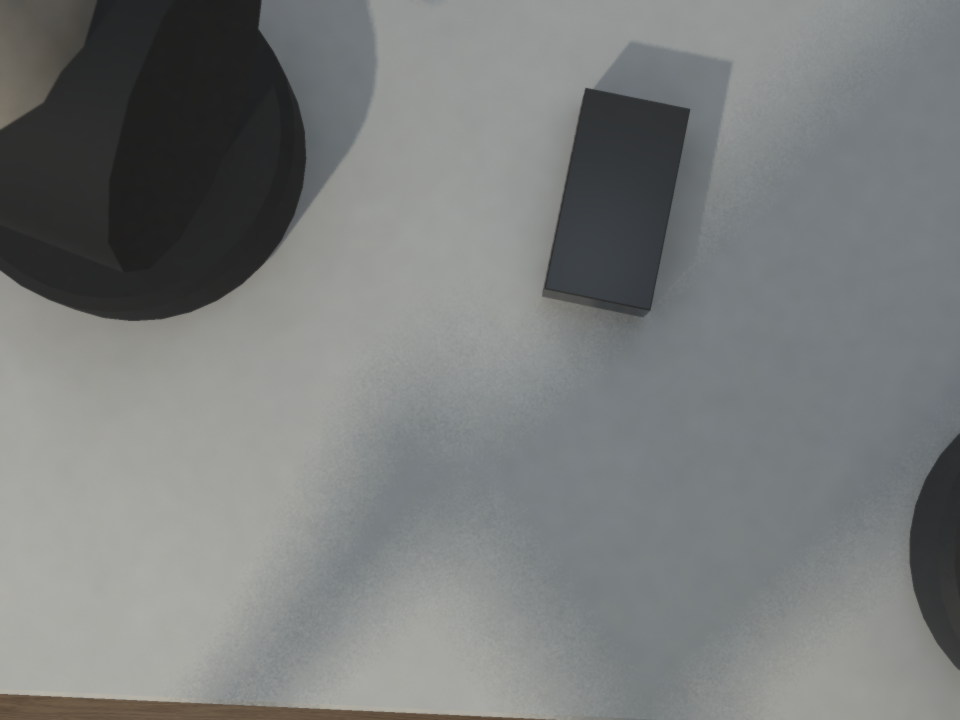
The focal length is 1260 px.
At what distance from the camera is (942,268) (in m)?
0.45

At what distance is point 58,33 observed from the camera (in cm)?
27.1

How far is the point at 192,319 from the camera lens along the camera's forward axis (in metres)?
0.45

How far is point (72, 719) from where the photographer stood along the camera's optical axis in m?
1.25

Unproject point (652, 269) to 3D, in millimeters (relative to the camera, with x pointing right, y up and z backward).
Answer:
(58, 31, -426)

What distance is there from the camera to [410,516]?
0.44 m

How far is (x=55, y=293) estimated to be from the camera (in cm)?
41.2

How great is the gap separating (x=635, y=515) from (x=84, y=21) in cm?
24.9

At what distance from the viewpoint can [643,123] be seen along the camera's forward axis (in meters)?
0.43

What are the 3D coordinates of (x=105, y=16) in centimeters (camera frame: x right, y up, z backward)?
(-8.5, 7.8, -28.5)

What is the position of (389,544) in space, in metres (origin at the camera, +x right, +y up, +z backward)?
(-0.031, -0.064, -0.438)

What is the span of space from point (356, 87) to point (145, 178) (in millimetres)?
153

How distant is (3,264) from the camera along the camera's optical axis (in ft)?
1.35

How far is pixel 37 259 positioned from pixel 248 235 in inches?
2.72

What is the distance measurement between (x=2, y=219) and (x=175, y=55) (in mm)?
64

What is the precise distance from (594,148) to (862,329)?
11.5 cm

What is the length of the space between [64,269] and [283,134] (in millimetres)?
84

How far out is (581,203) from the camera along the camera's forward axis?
42.7 centimetres
